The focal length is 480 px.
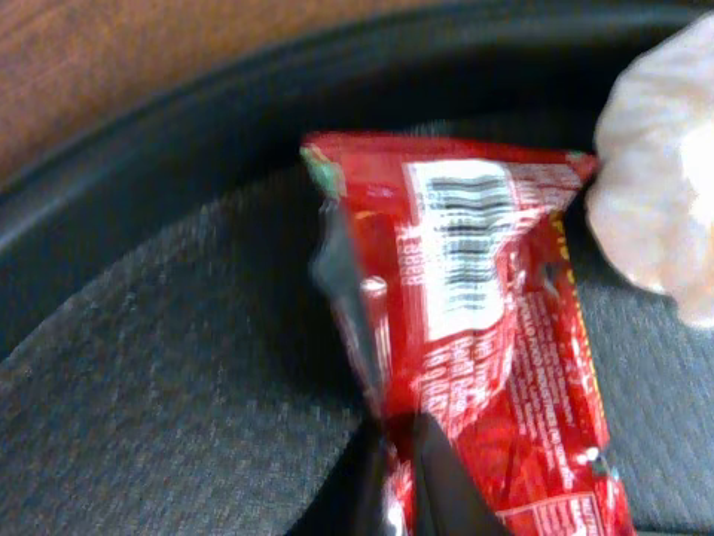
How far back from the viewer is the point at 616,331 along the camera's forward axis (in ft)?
0.348

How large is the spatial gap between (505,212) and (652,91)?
3.3 centimetres

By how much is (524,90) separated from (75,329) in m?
0.104

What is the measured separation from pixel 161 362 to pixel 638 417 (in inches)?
4.27

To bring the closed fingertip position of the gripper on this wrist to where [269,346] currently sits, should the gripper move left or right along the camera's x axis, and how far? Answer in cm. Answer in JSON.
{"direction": "left", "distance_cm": 2.7}

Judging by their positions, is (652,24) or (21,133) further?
(21,133)

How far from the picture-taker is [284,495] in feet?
0.353

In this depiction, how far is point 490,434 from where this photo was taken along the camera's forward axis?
0.317 ft

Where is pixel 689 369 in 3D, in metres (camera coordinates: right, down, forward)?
(0.079, 0.024, 0.107)

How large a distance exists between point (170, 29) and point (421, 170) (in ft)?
0.217

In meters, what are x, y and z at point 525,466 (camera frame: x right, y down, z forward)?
(0.035, 0.041, 0.096)

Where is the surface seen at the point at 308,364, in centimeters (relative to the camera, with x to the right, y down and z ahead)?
(-1.0, 2.1, 10.6)

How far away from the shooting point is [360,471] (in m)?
0.072

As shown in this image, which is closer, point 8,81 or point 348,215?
point 348,215

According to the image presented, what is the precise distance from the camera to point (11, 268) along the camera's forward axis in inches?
3.57

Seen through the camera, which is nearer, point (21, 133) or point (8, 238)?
point (8, 238)

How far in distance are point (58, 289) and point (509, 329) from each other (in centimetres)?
8.8

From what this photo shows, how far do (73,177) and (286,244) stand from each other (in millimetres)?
39

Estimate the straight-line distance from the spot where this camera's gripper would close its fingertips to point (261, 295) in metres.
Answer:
0.041

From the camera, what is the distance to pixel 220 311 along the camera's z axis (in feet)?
0.346

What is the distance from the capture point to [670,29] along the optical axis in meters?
0.085

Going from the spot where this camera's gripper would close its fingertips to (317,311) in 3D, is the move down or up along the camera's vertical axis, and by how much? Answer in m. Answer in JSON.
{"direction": "up", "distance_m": 0.024}

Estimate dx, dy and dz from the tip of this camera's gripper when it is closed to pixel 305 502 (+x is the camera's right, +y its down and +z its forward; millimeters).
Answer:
(-20, 18, 13)

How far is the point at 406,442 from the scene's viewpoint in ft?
0.299

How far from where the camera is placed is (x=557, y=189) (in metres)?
0.086
